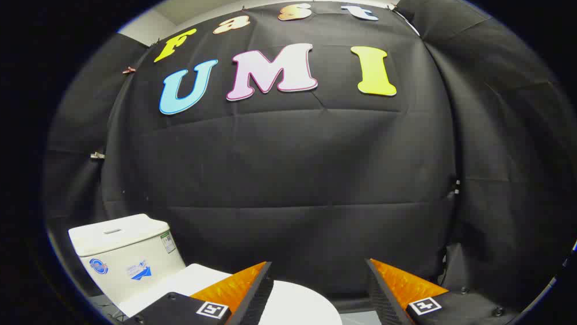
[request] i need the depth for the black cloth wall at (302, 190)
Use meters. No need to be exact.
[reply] 0.66
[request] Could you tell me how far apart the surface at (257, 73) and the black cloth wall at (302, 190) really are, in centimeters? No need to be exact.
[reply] 58
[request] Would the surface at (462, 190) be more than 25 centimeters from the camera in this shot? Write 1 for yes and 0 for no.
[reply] 1
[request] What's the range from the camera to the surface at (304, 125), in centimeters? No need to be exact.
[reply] 68
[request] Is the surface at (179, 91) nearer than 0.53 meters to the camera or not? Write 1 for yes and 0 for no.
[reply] 0
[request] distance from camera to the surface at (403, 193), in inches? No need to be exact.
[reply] 24
